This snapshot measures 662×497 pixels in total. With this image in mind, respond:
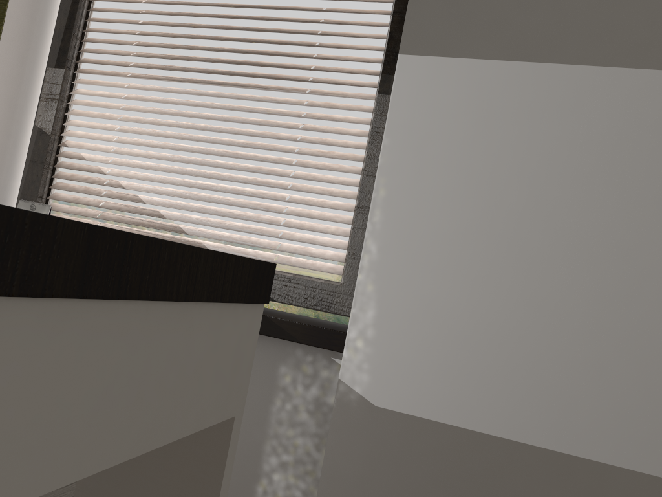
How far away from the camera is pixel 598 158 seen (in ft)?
3.71

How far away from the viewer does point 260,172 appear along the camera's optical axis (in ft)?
5.42

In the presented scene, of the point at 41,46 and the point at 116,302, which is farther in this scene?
the point at 41,46

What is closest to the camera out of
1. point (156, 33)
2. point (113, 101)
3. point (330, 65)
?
point (156, 33)

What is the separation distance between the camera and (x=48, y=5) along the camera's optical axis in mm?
1876

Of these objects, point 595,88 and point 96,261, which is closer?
point 96,261

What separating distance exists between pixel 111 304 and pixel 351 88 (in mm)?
12529

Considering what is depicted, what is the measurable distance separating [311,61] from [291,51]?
1.58ft

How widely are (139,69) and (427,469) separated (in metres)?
10.1

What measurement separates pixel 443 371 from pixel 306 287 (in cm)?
50

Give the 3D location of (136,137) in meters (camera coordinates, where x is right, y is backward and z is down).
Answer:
(-3.39, -10.00, -1.93)

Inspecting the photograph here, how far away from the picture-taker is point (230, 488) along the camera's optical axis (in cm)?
139

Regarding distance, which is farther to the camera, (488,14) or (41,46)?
(41,46)

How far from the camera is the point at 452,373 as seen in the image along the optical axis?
45.9 inches

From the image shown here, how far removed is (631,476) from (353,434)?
0.53 meters

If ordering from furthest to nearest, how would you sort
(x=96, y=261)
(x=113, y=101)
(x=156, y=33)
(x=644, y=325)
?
(x=113, y=101)
(x=156, y=33)
(x=644, y=325)
(x=96, y=261)

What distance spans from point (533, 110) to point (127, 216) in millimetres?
1227

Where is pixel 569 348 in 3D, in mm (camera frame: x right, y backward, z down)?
(462, -1111, 194)

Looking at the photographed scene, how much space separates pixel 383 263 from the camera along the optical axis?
4.02 feet

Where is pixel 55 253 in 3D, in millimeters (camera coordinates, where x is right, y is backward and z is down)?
(-180, -374, 3)

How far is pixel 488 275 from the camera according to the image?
117cm

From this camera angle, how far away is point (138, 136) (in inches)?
395

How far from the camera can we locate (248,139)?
11179mm
